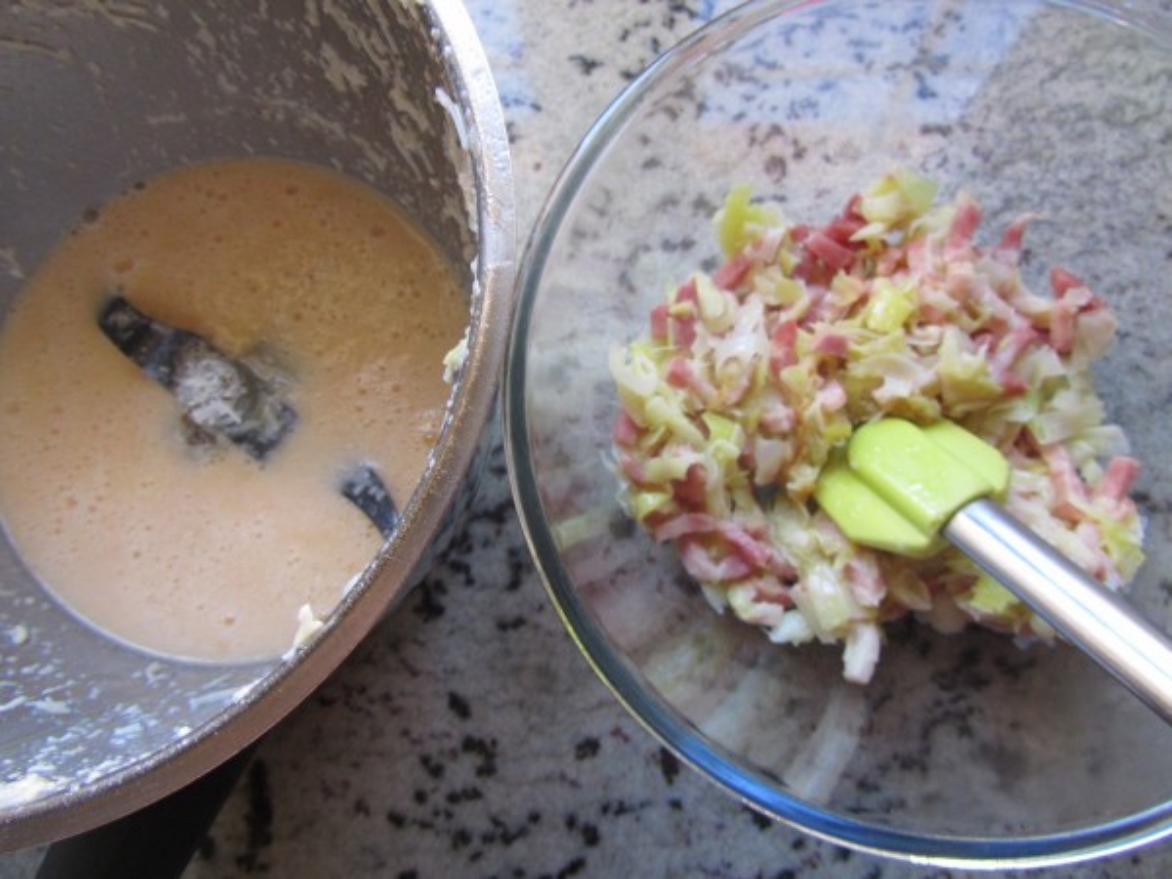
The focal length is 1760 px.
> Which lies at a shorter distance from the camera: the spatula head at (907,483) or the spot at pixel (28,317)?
the spatula head at (907,483)
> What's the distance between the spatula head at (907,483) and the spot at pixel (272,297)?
22.1 cm
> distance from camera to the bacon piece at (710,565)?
53.8 cm
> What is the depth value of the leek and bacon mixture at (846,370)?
54.0 cm
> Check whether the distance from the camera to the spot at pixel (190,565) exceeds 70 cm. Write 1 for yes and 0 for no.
0
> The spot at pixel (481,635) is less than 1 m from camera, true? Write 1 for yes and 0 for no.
1
